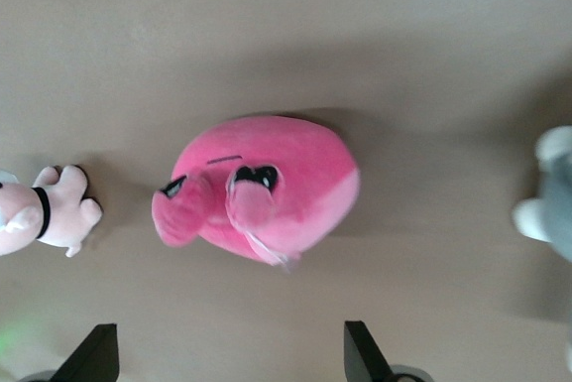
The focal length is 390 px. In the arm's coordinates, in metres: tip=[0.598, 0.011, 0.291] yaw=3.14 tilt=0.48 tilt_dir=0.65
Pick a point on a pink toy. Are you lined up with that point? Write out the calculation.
Pink toy: pixel (265, 185)
Where the gripper would land: (329, 175)
Error right in the image ≈ -0.032 m
Error up in the image ≈ 0.014 m (measured in the arm's xy plane; from this camera angle, the point appears below the landing spot)
Image right, in the arm's axes = (cos(yaw), sin(yaw)) = (cos(3.14), sin(3.14)) = (-1.000, 0.002)
Image up, in the arm's axes = (-sin(yaw), cos(yaw)) = (-0.002, -1.000)
Move = error right × image right + error up × image up = -0.032 × (-1.000, 0.002) + 0.014 × (-0.002, -1.000) = (0.032, -0.014) m
Target = tip + move = (0.598, 0.011) + (0.032, -0.014) = (0.630, -0.003) m
Length of the move = √(0.032² + (-0.014)²) = 0.035 m
Lined up (within 0.02 m)? 0.035 ≥ 0.02, so no
